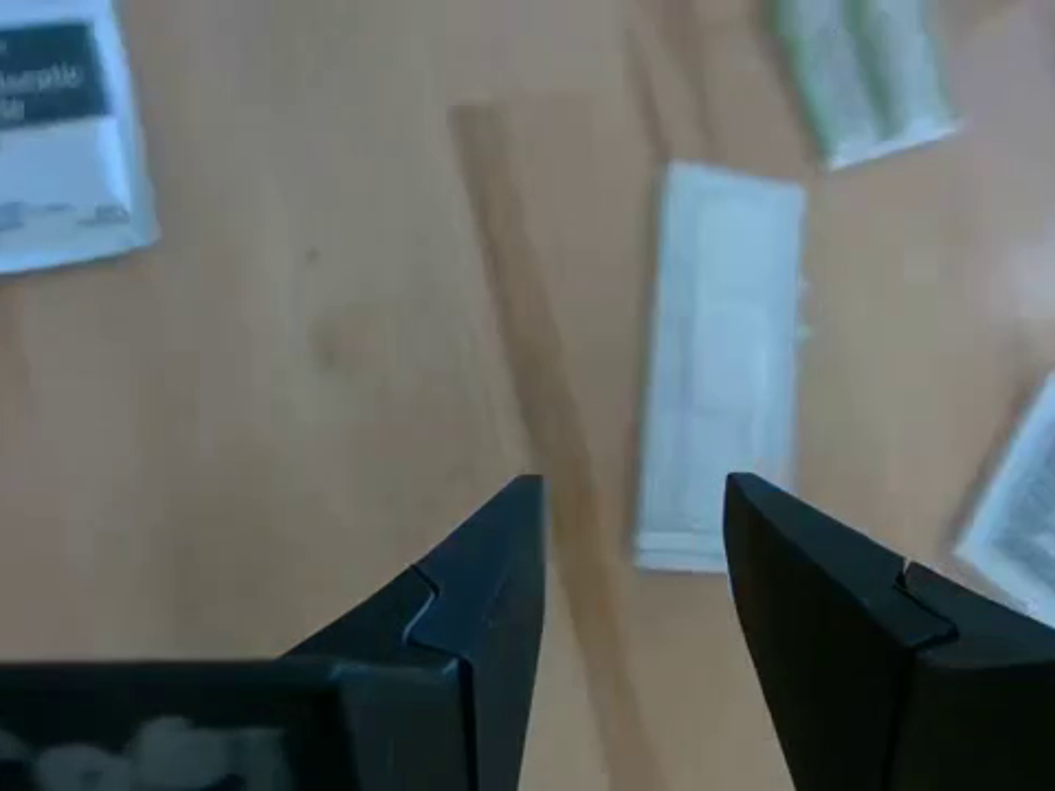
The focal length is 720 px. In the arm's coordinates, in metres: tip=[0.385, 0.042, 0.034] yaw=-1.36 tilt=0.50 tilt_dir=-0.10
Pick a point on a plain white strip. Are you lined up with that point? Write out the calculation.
Plain white strip: pixel (719, 361)
Going straight down, the gripper lands at: (598, 501)
Gap right in the image: about 0.028 m
Gap up in the image: about 0.031 m
Image right, in the arm's axes = (cos(yaw), sin(yaw)) = (cos(-1.36), sin(-1.36)) = (0.209, -0.978)
Image up, in the arm's axes = (-sin(yaw), cos(yaw)) = (0.978, 0.209)
Move = gap right * image right + gap up * image up = 0.028 * (0.209, -0.978) + 0.031 * (0.978, 0.209) = (0.036, -0.021) m
Goal = tip + move = (0.385, 0.042) + (0.036, -0.021) = (0.421, 0.021) m
Length of the move = sqrt(0.036^2 + (-0.021)^2) = 0.042 m
Lined up (within 0.02 m)? 0.042 >= 0.02, so no
